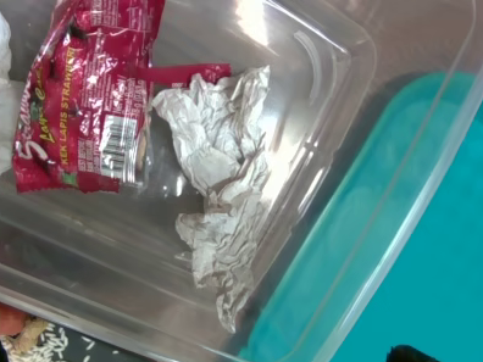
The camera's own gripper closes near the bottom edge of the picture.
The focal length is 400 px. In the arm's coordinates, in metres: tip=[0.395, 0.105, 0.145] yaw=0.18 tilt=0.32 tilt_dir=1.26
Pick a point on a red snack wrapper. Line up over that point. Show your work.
Red snack wrapper: pixel (81, 135)
Spot straight below the gripper: (158, 235)
Offset right in the image ≈ -0.040 m
Offset up in the image ≈ 0.056 m
Image right, in the arm's axes = (cos(yaw), sin(yaw)) = (cos(0.18), sin(0.18)) = (0.984, 0.179)
Image up, in the arm's axes = (-sin(yaw), cos(yaw)) = (-0.179, 0.984)
Move = offset right × image right + offset up × image up = -0.040 × (0.984, 0.179) + 0.056 × (-0.179, 0.984) = (-0.049, 0.048) m
New position = tip + move = (0.395, 0.105) + (-0.049, 0.048) = (0.346, 0.153) m
Length of the move = √((-0.049)² + 0.048²) = 0.069 m
Lined up before moving (within 0.02 m)? 0.069 ≥ 0.02, so no
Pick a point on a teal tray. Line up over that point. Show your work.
Teal tray: pixel (479, 300)
Spot straight below the gripper: (158, 235)
Offset right in the image ≈ 0.232 m
Offset up in the image ≈ -0.055 m
Image right, in the arm's axes = (cos(yaw), sin(yaw)) = (cos(0.18), sin(0.18)) = (0.984, 0.179)
Image up, in the arm's axes = (-sin(yaw), cos(yaw)) = (-0.179, 0.984)
Move = offset right × image right + offset up × image up = 0.232 × (0.984, 0.179) + (-0.055) × (-0.179, 0.984) = (0.238, -0.013) m
New position = tip + move = (0.395, 0.105) + (0.238, -0.013) = (0.633, 0.092) m
Length of the move = √(0.238² + (-0.013)²) = 0.238 m
Lined up before moving (within 0.02 m)? 0.238 ≥ 0.02, so no
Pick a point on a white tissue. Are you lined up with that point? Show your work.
White tissue: pixel (211, 113)
Spot straight below the gripper: (158, 235)
Offset right in the image ≈ 0.028 m
Offset up in the image ≈ 0.068 m
Image right, in the arm's axes = (cos(yaw), sin(yaw)) = (cos(0.18), sin(0.18)) = (0.984, 0.179)
Image up, in the arm's axes = (-sin(yaw), cos(yaw)) = (-0.179, 0.984)
Move = offset right × image right + offset up × image up = 0.028 × (0.984, 0.179) + 0.068 × (-0.179, 0.984) = (0.015, 0.072) m
New position = tip + move = (0.395, 0.105) + (0.015, 0.072) = (0.410, 0.177) m
Length of the move = √(0.015² + 0.072²) = 0.074 m
Lined up (within 0.02 m)? 0.074 ≥ 0.02, so no
